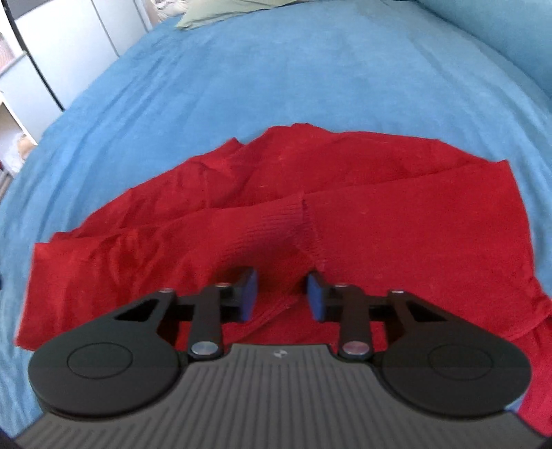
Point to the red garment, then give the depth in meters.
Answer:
[379,214], 0.158 meters

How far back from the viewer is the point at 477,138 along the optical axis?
197mm

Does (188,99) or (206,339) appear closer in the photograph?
(206,339)

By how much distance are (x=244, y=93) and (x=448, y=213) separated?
0.28m

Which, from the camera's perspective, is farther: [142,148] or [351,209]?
[142,148]

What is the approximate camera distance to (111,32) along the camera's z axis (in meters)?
0.84

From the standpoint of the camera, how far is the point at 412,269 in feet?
0.47

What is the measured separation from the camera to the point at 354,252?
0.486ft

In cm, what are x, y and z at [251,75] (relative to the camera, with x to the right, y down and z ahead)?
(-4.3, -21.2, 34.0)

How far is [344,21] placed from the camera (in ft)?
1.50

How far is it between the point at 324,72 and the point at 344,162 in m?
0.18

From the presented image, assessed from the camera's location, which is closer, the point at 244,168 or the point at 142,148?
the point at 244,168

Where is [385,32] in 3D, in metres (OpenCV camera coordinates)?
(0.210, -0.369, 0.382)

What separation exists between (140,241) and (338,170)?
0.16 metres

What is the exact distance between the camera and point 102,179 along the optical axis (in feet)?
0.89

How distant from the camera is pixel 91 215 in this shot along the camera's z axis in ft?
0.76

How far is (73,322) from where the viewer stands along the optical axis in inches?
5.64

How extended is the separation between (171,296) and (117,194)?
22.1cm
